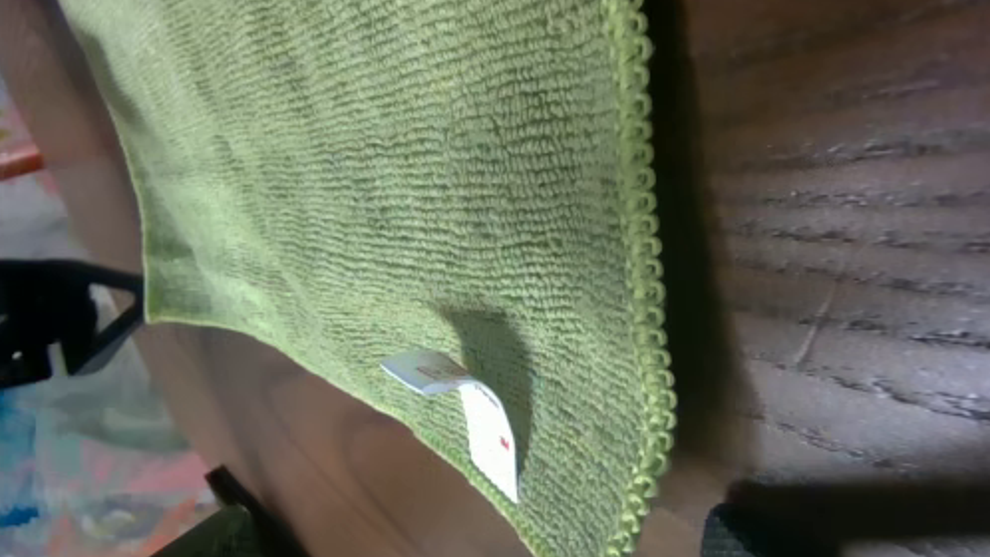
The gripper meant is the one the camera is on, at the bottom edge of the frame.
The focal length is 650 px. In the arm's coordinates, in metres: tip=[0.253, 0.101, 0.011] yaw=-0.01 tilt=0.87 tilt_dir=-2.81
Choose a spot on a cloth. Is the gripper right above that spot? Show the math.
Cloth: pixel (382, 112)
Going straight down, the gripper lands at: (555, 488)
Gap right in the picture ≈ -0.056 m
Gap up in the picture ≈ 0.042 m
Picture right, in the arm's axes = (cos(yaw), sin(yaw)) = (cos(-0.01), sin(-0.01)) = (1.000, -0.010)
Picture up, in the arm's axes = (-sin(yaw), cos(yaw)) = (0.010, 1.000)
Move = gap right × picture right + gap up × picture up = -0.056 × (1.000, -0.010) + 0.042 × (0.010, 1.000) = (-0.056, 0.043) m
Target = tip + move = (0.253, 0.101) + (-0.056, 0.043) = (0.197, 0.144) m
Distance to move = √((-0.056)² + 0.043²) = 0.071 m
Lined up (within 0.02 m)? 0.071 ≥ 0.02, so no
